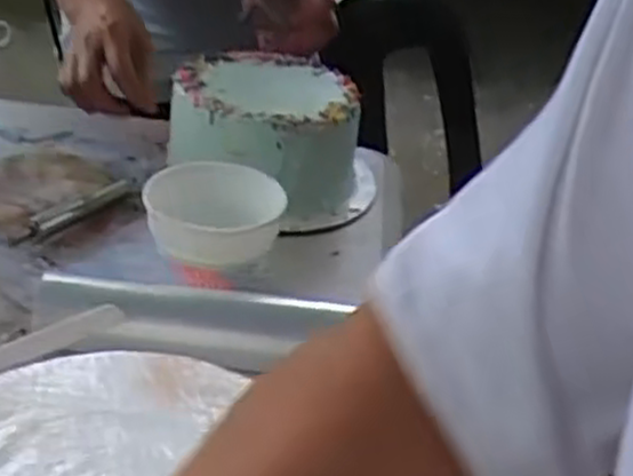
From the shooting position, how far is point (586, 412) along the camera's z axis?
256 millimetres

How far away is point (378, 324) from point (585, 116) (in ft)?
0.317

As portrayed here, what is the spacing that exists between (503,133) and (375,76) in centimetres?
71.2

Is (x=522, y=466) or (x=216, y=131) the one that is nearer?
(x=522, y=466)

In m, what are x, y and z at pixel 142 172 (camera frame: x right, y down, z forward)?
(-0.150, -0.057, 0.777)

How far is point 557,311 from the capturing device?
24.5 cm

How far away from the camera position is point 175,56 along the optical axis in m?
1.077

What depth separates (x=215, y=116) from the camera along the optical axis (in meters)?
0.694

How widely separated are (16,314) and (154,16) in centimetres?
55.5

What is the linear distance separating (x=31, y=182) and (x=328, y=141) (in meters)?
0.250

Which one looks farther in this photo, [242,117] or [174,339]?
[242,117]

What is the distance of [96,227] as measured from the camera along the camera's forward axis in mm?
684

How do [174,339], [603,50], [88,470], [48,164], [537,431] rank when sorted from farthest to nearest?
[48,164] → [174,339] → [88,470] → [537,431] → [603,50]

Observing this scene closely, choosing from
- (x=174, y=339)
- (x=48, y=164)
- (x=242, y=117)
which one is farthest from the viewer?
(x=48, y=164)

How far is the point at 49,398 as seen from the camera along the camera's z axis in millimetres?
414

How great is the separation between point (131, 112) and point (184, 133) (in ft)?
0.455

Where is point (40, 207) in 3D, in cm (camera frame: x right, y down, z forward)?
(-21.5, -2.4, 70.1)

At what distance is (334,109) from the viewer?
27.82 inches

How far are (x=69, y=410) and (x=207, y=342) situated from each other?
15.2cm

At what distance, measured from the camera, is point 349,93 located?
0.752m

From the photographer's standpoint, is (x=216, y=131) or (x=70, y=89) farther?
(x=70, y=89)

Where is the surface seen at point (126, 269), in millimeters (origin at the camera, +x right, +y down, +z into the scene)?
(-141, 23, 665)

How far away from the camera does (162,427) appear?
1.328 ft
